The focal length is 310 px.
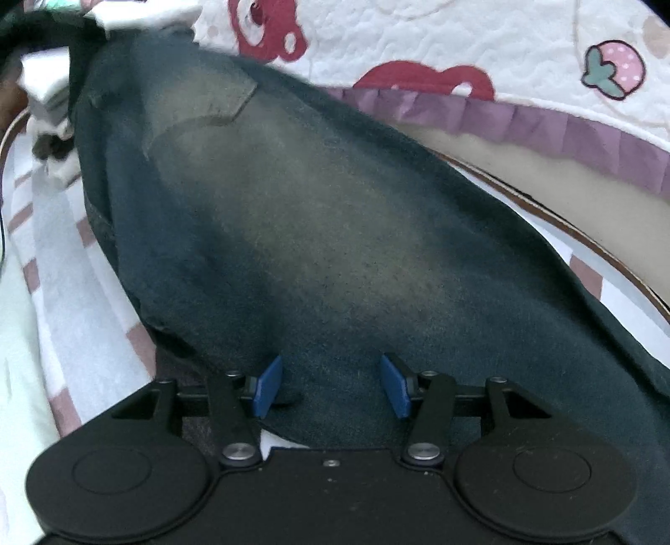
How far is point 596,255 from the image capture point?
25.4 cm

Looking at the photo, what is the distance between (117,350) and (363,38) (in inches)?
17.31

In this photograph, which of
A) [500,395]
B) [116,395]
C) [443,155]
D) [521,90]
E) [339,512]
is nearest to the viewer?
[339,512]

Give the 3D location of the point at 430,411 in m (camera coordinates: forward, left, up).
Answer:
(0.073, -0.025, -0.030)

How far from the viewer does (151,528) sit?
33mm

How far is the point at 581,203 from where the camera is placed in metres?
0.26

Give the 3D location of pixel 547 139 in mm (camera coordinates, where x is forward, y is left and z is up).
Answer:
(242, -227, 160)

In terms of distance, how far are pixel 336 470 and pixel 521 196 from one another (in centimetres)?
36.8

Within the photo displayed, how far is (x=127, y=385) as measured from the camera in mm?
160

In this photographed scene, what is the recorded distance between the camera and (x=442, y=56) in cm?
26.5

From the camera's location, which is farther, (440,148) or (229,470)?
(440,148)

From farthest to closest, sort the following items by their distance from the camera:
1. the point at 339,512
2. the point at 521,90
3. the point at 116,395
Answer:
the point at 521,90, the point at 116,395, the point at 339,512

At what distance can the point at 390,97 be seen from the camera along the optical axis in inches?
13.57

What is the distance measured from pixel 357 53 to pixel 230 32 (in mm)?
327

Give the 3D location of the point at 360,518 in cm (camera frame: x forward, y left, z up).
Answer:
(4.1, -0.5, -3.7)

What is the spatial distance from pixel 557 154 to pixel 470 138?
0.354ft

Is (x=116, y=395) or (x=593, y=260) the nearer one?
(x=116, y=395)

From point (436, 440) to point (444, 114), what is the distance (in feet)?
1.21

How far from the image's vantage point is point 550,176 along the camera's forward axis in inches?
10.60

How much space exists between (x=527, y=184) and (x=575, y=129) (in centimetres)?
9.7

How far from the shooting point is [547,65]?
0.19 m

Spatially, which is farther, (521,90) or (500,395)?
(521,90)

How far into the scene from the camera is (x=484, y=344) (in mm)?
140
